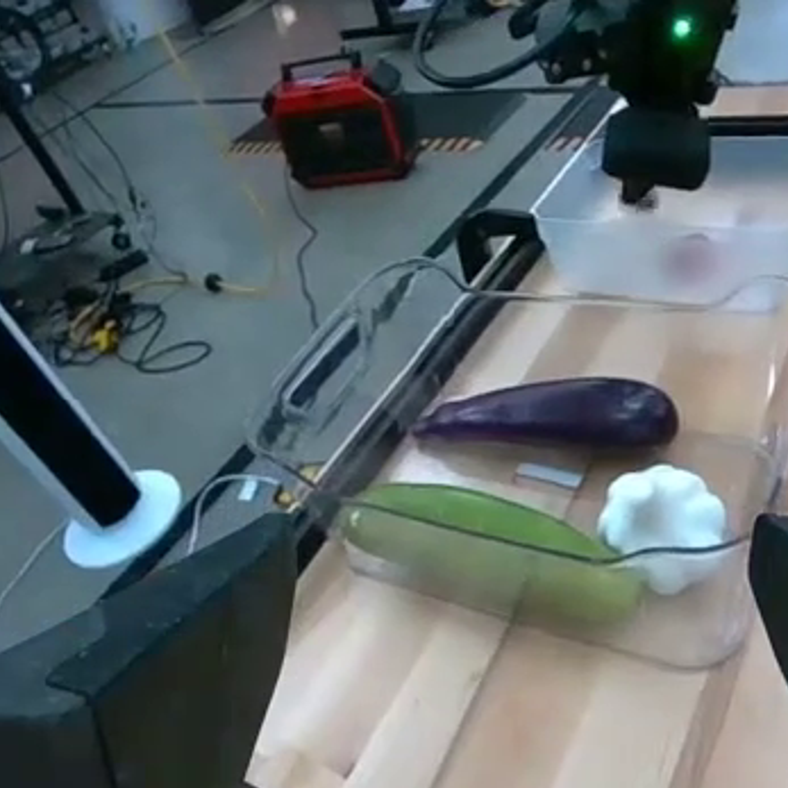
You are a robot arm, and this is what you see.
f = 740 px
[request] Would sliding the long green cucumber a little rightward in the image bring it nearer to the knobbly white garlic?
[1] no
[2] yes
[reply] 2
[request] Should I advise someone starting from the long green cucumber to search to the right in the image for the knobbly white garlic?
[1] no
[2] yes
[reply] 2
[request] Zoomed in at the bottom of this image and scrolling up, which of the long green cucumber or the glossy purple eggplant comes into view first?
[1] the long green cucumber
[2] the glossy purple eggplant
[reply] 1
